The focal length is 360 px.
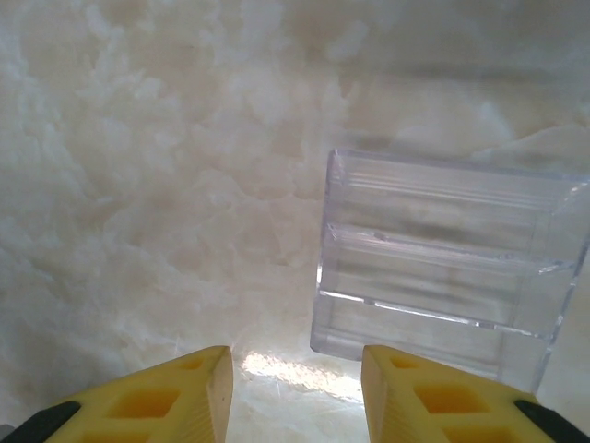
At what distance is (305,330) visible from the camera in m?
0.23

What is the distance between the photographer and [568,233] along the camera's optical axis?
0.19m

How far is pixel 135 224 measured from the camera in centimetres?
25.7

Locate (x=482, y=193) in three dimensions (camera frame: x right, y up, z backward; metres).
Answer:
(0.101, 0.017, -0.195)

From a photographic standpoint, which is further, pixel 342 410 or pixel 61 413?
pixel 342 410

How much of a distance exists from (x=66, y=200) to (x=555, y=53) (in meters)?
0.32

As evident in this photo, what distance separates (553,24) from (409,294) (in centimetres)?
15.6

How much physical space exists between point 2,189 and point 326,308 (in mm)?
273

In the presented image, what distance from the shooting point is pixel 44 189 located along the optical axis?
27.5 centimetres

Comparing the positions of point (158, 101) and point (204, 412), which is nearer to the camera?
point (204, 412)

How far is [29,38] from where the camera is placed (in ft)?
0.86

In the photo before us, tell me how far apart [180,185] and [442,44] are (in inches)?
7.01

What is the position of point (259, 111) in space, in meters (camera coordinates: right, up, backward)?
(-0.022, 0.070, -0.223)

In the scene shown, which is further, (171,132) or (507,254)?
(171,132)

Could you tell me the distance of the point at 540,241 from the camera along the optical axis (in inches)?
7.51

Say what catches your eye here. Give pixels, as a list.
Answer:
- clear ribbed plastic stand [442, 278]

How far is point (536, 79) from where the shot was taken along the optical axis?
7.17 inches

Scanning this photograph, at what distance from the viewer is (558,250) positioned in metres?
0.19
